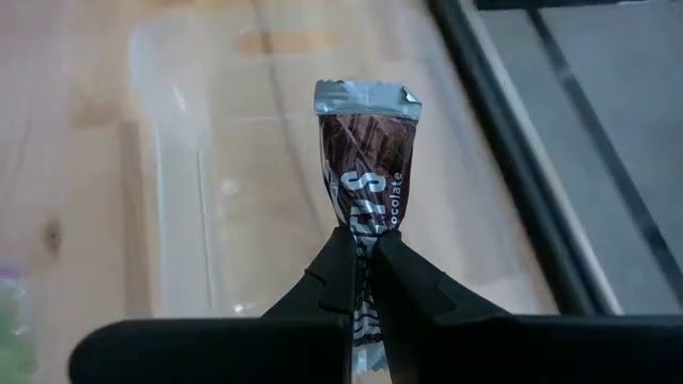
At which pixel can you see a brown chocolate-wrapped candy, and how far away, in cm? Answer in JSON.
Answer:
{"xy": [366, 175], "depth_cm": 10.1}

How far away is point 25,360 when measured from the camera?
0.536 ft

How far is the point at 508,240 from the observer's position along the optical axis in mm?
221

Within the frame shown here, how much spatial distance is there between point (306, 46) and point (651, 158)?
1415 millimetres

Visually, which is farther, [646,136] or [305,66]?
[646,136]

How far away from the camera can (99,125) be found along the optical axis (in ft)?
0.698

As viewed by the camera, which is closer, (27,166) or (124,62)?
(27,166)

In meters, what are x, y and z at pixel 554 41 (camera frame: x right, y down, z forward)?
(0.811, -0.567, 1.305)

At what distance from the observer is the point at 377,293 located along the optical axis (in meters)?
0.094

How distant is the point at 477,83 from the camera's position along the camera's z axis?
248 millimetres

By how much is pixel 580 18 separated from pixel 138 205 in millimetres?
1725

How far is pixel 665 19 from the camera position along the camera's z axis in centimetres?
142.2

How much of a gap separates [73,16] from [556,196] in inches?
13.50

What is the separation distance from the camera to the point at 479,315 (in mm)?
60

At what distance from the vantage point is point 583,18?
53.88 inches

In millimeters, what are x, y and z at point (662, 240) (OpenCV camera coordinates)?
(992, 154, 1062)

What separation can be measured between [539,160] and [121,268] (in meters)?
0.256

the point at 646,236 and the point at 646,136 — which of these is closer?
the point at 646,236
